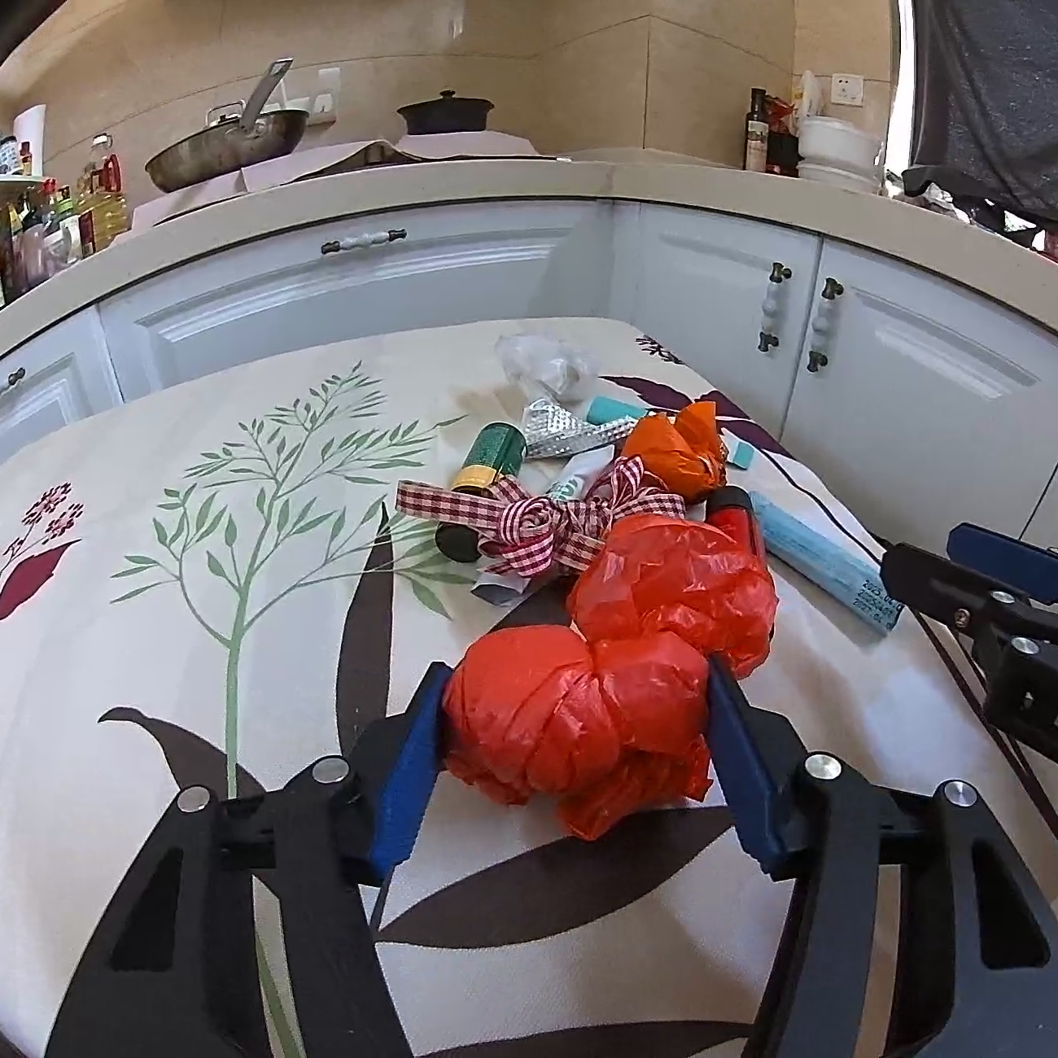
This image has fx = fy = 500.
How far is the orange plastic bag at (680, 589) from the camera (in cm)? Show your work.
Real span ≈ 4.9 cm
Opposite edges: (588, 567), (774, 613)
Apparent span = sqrt((774 - 588)^2 + (613 - 567)^2) = 192 px
Depth = focal length * real span / apparent span = 500 * 4.9 / 192 = 12.8 cm
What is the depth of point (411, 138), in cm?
62.2
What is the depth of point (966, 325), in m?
0.34
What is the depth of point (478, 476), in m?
0.19
